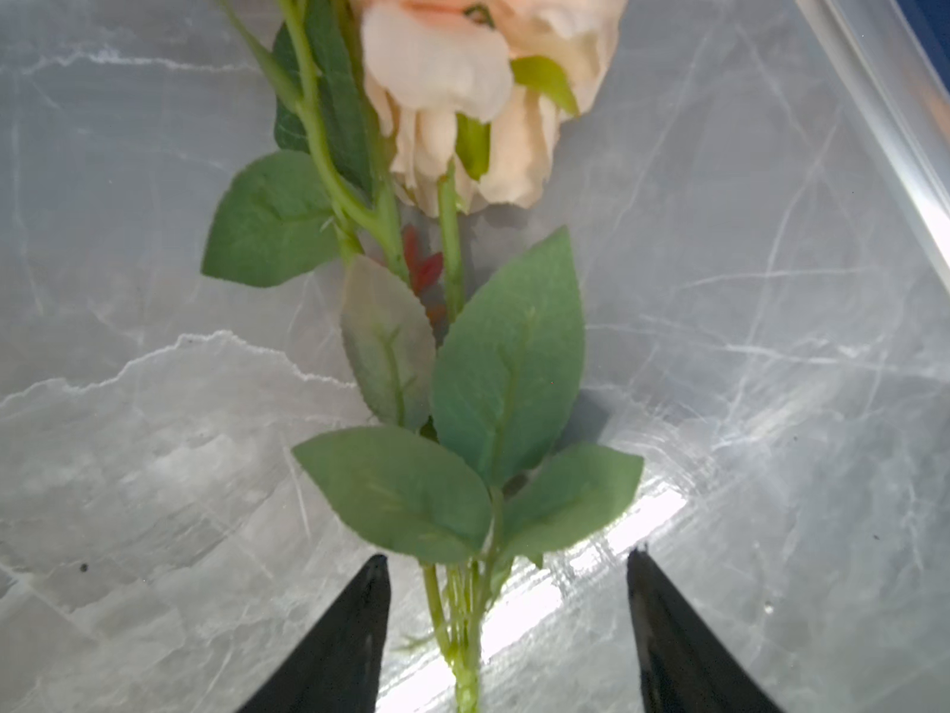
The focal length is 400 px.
required lateral move for the stem at [449, 221]: Left.
vertical aim offset for the stem at [449, 221], gripper frame: Up: 0.071 m.
depth reading for the stem at [449, 221]: 0.093 m.
